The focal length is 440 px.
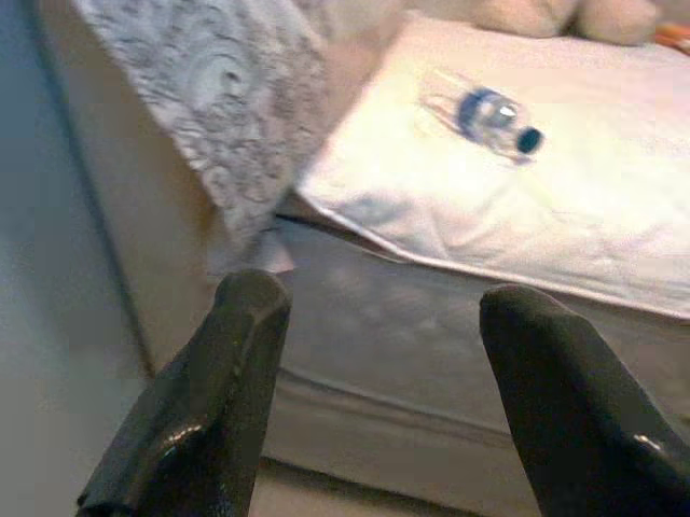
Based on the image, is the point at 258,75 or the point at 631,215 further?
the point at 631,215

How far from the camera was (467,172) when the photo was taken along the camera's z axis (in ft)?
1.688

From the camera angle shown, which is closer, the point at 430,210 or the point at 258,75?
the point at 258,75

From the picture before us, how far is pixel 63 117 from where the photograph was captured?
1.414ft

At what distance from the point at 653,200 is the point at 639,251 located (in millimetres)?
87

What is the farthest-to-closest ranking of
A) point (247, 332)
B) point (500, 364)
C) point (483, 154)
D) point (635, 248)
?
point (483, 154), point (635, 248), point (500, 364), point (247, 332)

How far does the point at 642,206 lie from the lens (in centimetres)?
49.5

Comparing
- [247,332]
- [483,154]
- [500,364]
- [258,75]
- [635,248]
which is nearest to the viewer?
[247,332]

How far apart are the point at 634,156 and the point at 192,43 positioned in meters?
0.567

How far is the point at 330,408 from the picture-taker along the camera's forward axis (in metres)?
0.655

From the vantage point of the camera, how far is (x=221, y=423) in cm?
6.1

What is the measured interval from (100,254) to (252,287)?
0.512m

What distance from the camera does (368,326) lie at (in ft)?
1.786

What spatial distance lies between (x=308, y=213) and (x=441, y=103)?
0.282 m

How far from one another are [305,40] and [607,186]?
15.25 inches

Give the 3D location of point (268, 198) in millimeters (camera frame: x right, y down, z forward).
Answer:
(-74, -55, 398)

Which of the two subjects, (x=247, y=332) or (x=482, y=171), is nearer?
(x=247, y=332)

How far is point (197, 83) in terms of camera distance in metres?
0.327

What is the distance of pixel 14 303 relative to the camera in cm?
42.2

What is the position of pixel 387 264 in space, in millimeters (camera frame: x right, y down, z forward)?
(41, 6, 490)

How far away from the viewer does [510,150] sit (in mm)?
536

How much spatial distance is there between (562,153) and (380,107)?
259 mm

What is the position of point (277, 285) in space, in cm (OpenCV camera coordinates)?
(-1.5, 0.5, 9.0)
